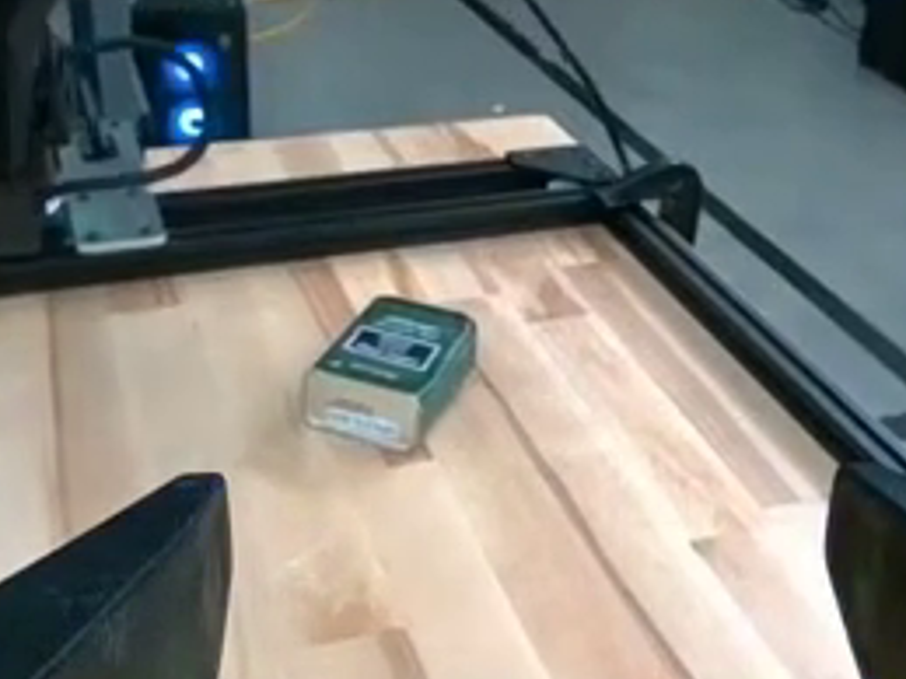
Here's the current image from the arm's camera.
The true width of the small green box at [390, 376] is 6 cm.
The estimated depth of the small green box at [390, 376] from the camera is 53 cm.
